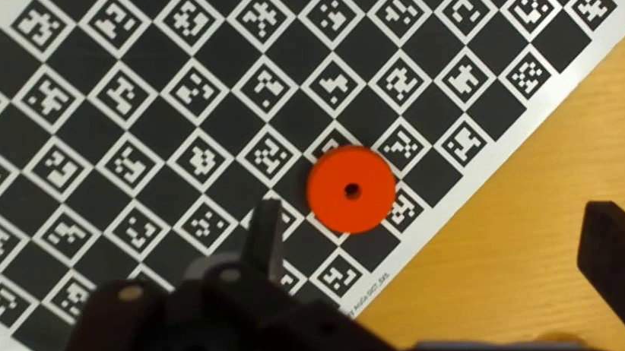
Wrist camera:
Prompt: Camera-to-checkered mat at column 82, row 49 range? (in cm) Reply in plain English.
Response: The range from the camera to the checkered mat at column 82, row 49 is 21.7 cm.

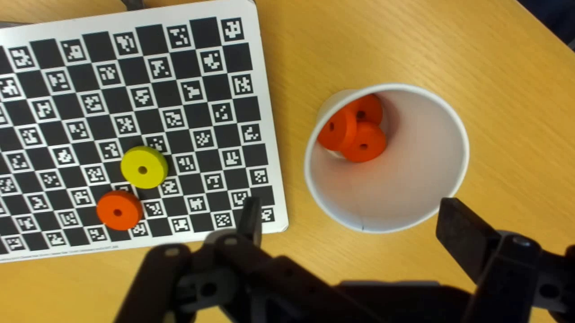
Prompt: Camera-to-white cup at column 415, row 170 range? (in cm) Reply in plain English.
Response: The range from the camera to the white cup at column 415, row 170 is 22.0 cm.

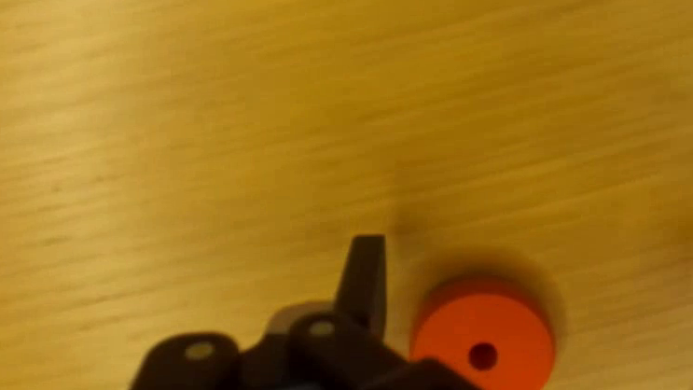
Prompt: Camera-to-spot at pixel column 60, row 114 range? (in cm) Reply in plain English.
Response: The range from the camera to the spot at pixel column 60, row 114 is 17.4 cm.

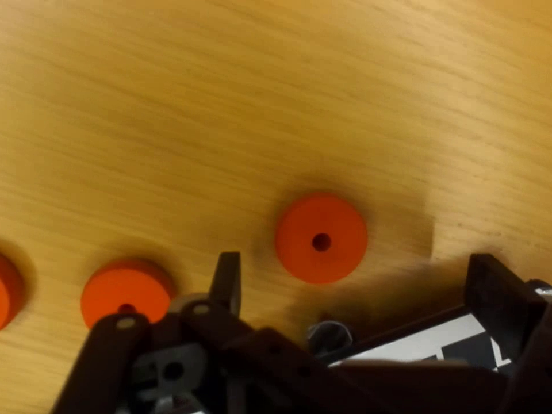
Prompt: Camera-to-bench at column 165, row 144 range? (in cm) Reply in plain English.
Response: The range from the camera to the bench at column 165, row 144 is 15.8 cm.

